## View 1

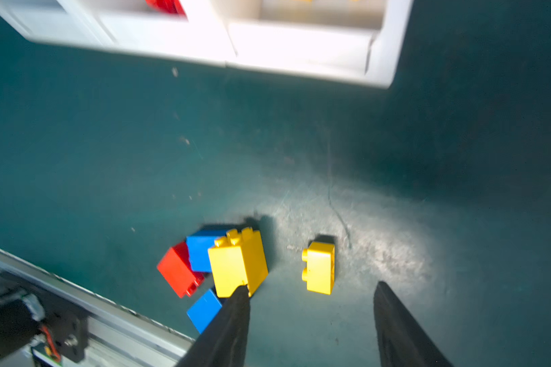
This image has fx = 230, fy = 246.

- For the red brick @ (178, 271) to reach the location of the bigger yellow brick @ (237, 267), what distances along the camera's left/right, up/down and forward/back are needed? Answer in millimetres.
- Right 69 mm; up 20 mm; back 39 mm.
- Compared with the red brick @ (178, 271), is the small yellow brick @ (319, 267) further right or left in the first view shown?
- Right.
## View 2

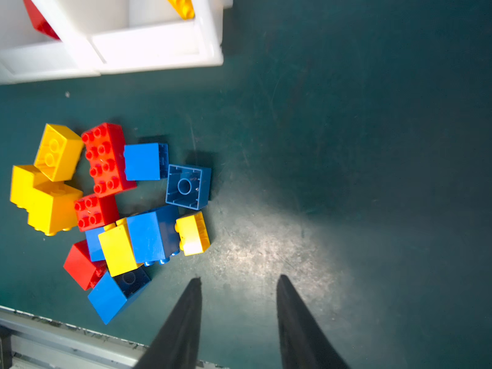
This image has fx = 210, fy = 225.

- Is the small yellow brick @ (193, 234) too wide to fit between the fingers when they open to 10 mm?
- Yes.
